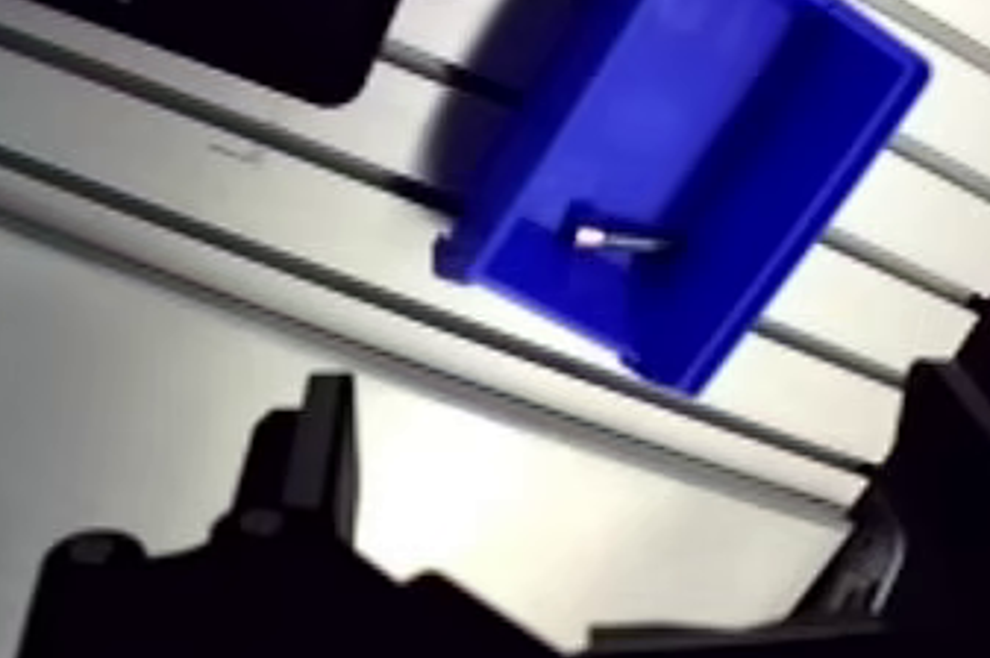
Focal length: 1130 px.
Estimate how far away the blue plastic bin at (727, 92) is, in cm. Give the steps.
Physical size ≈ 11.5 cm
Opposite edges: (541, 73), (821, 234)
Size in pixels = √((821 - 541)² + (234 - 73)²) = 323 px
Depth = focal length · physical size / size in pixels = 1130 · 11.5 / 323 = 40.2 cm
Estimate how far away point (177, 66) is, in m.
0.428
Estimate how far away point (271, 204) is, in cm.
45.5
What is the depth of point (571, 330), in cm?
44.1
